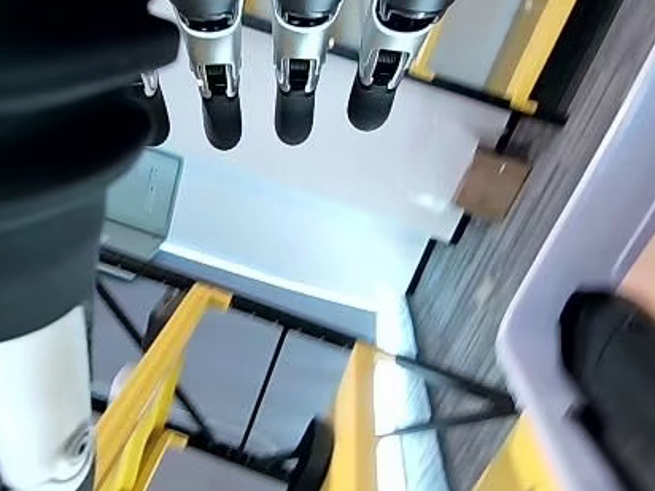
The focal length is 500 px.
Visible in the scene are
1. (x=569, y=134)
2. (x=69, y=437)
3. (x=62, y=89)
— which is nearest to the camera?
(x=62, y=89)

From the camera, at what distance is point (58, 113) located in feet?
0.21

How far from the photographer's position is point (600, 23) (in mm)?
1332

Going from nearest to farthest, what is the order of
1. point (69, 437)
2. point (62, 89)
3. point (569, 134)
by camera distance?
point (62, 89) < point (69, 437) < point (569, 134)

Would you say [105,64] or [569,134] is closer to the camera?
[105,64]

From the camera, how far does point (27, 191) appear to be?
0.204ft

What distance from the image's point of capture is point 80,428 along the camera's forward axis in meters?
0.11

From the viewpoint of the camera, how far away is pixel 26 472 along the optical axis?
0.358ft

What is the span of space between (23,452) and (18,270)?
0.183 ft

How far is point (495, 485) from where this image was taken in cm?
91.2

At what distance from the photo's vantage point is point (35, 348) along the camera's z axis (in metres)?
0.09

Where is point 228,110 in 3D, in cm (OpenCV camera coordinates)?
(-4.1, -5.6, 20.3)

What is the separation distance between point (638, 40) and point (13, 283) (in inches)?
54.85

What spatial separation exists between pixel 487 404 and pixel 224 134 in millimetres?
850

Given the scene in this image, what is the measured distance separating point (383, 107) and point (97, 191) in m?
0.14

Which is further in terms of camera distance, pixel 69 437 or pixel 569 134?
pixel 569 134

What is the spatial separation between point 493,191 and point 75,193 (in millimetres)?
1512

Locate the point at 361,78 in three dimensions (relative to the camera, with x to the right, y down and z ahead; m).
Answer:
(0.011, -0.055, 0.164)

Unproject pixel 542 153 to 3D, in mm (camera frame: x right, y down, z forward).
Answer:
(574, -250, 1421)

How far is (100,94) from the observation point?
0.221 ft

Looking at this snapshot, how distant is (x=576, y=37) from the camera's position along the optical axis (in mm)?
1428
